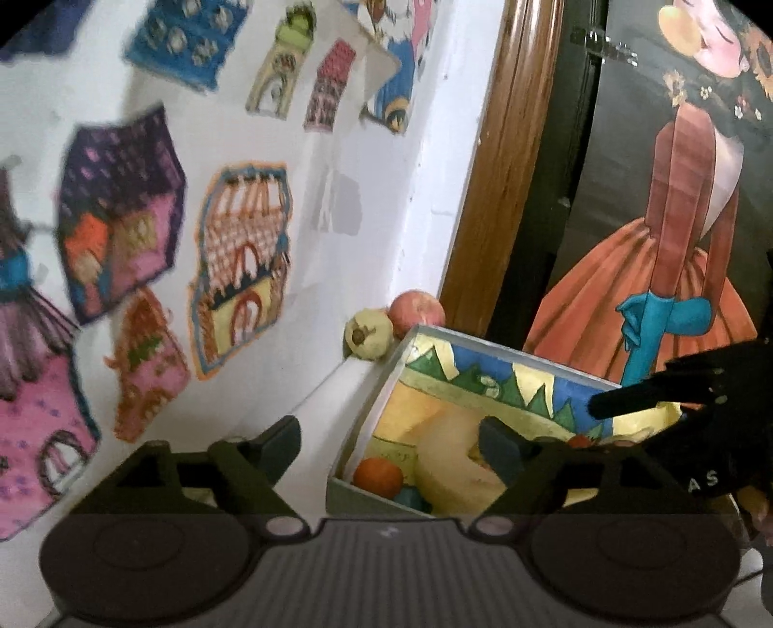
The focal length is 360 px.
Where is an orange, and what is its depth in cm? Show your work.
Location: (379, 475)
Edges: (357, 466), (402, 486)
Apparent span = √((402 - 357)² + (486 - 466)²) = 49 px
True span ≈ 3.0 cm
Depth = focal length × true span / apparent span = 360 × 3.0 / 49 = 22.0 cm
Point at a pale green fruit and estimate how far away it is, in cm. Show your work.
Location: (368, 333)
Edges: (367, 360), (371, 308)
Apparent span = √((371 - 367)² + (360 - 308)²) = 52 px
True span ≈ 5.4 cm
Depth = focal length × true span / apparent span = 360 × 5.4 / 52 = 37.4 cm
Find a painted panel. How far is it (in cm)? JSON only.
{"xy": [676, 216], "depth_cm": 51.1}
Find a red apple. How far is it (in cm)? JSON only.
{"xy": [416, 310], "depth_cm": 41.7}
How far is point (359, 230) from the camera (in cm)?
31.7
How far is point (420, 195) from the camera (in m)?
0.445
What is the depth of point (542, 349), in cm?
69.8
